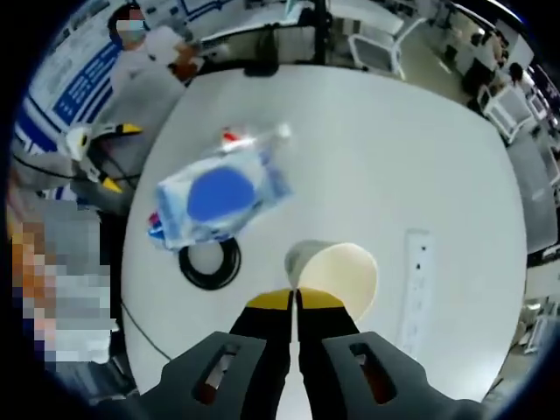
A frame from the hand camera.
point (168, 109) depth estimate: 41.7 centimeters.
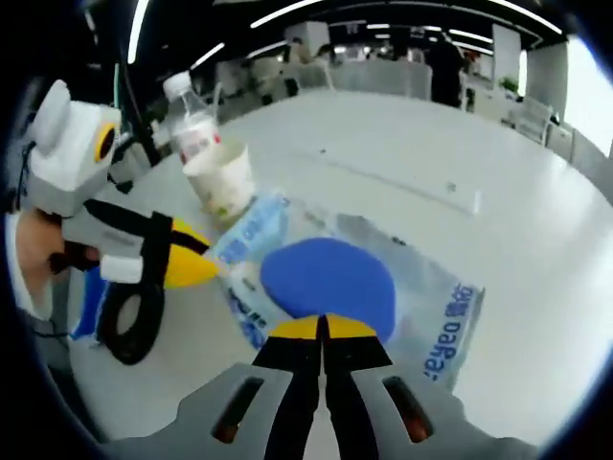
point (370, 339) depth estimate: 7.6 centimeters.
